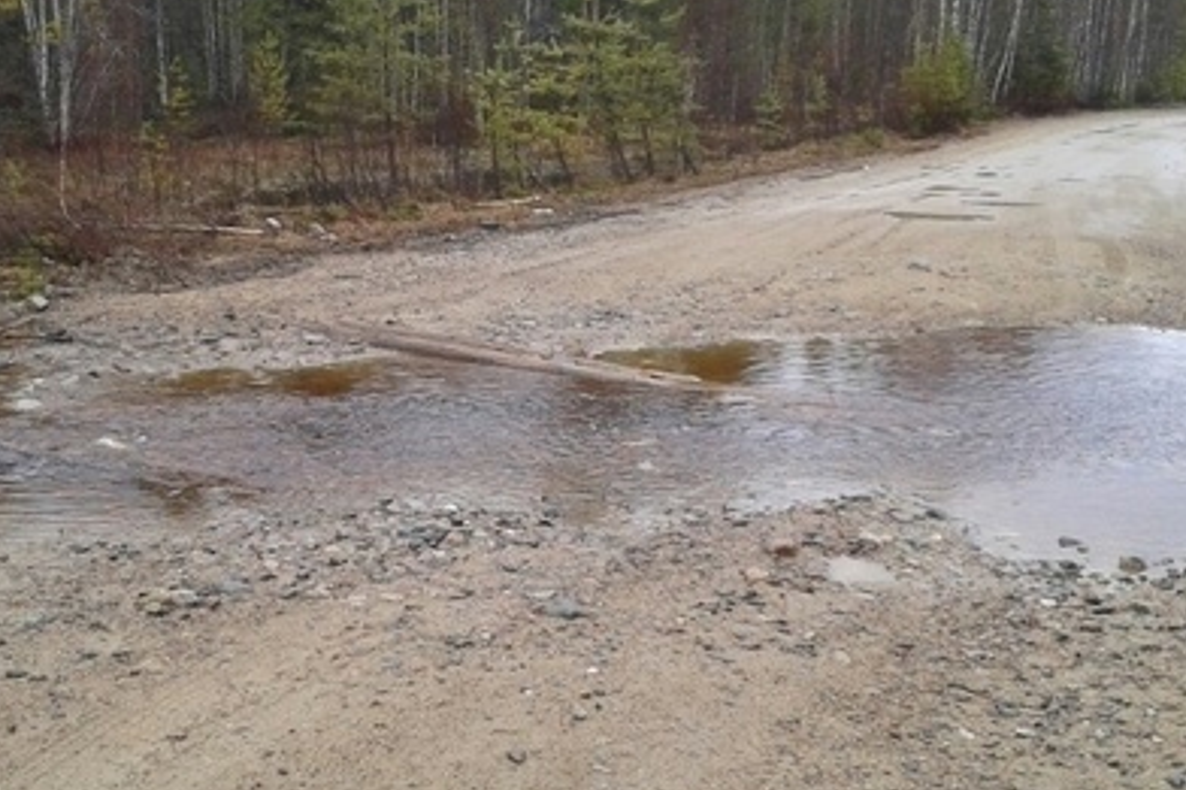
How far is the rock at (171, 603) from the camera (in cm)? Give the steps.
Endpoints: (142, 605), (208, 598)
Actual span: about 27.5 cm
Apparent span = sqrt((208 - 142)^2 + (605 - 598)^2) = 66 px
Focal length: about 1230 px
Distance from the camera = focal length * actual span / apparent span = 1230 * 27.5 / 66 = 512.5 cm
